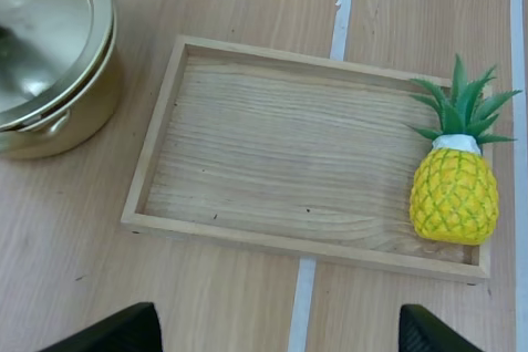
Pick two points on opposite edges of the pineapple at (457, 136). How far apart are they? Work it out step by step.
Real size ≈ 11.8 cm
Opposite edges: (439, 239), (467, 79)
Apparent size = √((467 - 439)² + (239 - 79)²) = 162 px
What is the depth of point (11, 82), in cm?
27.0
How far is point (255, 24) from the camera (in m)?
0.383
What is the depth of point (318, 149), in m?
0.341
